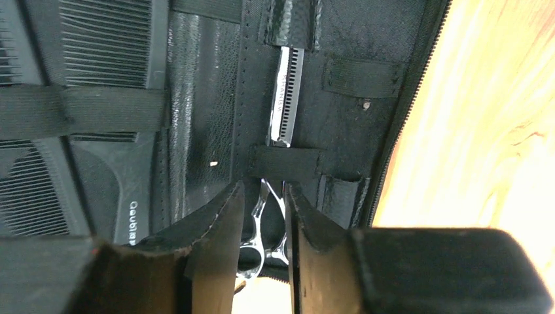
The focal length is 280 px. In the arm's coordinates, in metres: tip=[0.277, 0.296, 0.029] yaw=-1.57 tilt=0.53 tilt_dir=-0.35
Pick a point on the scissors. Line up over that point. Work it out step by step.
Scissors: pixel (290, 68)
Going straight down, the gripper lands at: (262, 186)
Gap right in the image ~ 0.015 m
Gap up in the image ~ 0.061 m
Image right, in the arm's axes = (cos(yaw), sin(yaw)) = (cos(-1.57), sin(-1.57)) = (0.001, -1.000)
Image up, in the arm's axes = (-sin(yaw), cos(yaw)) = (1.000, 0.001)
Move = gap right * image right + gap up * image up = 0.015 * (0.001, -1.000) + 0.061 * (1.000, 0.001) = (0.061, -0.015) m
Goal = tip + move = (0.277, 0.296) + (0.061, -0.015) = (0.338, 0.281) m
Distance to move = sqrt(0.061**2 + (-0.015)**2) = 0.063 m
Already lined up (within 0.02 m)? 0.063 >= 0.02, so no
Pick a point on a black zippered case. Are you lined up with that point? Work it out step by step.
Black zippered case: pixel (108, 176)
Going straight down, the gripper lands at: (262, 186)
Gap right in the image ~ -0.071 m
Gap up in the image ~ 0.016 m
Image right, in the arm's axes = (cos(yaw), sin(yaw)) = (cos(-1.57), sin(-1.57)) = (0.001, -1.000)
Image up, in the arm's axes = (-sin(yaw), cos(yaw)) = (1.000, 0.001)
Move = gap right * image right + gap up * image up = -0.071 * (0.001, -1.000) + 0.016 * (1.000, 0.001) = (0.016, 0.071) m
Goal = tip + move = (0.277, 0.296) + (0.016, 0.071) = (0.293, 0.367) m
Distance to move = sqrt(0.016**2 + 0.071**2) = 0.073 m
Lined up (within 0.02 m)? 0.073 >= 0.02, so no
